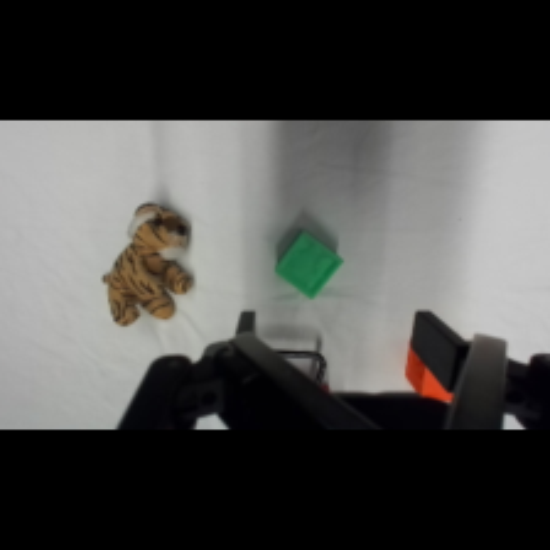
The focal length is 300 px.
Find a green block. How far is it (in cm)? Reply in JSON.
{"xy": [308, 263], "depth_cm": 34.8}
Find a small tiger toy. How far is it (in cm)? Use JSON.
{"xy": [148, 276], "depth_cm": 32.7}
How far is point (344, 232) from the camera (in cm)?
37.4
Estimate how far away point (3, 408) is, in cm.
44.6
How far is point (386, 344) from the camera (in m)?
0.405
